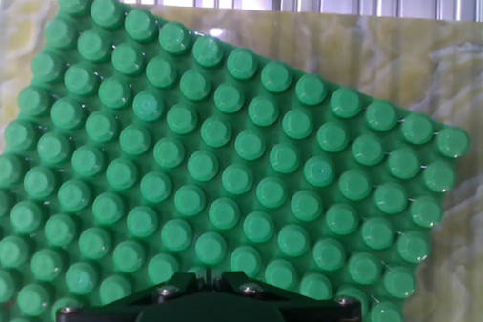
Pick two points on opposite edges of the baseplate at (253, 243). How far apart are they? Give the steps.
Actual span ≈ 37.0 cm
Edges: (5, 150), (403, 300)
Apparent span = sqrt((403 - 5)^2 + (300 - 150)^2) = 425 px
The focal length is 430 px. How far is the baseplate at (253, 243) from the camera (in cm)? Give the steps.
Distance = focal length * actual span / apparent span = 430 * 37.0 / 425 = 37.4 cm
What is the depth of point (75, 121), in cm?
37.3
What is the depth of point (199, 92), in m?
0.372
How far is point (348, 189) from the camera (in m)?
0.366
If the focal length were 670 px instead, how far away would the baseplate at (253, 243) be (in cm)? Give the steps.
Distance = focal length * actual span / apparent span = 670 * 37.0 / 425 = 58.3 cm
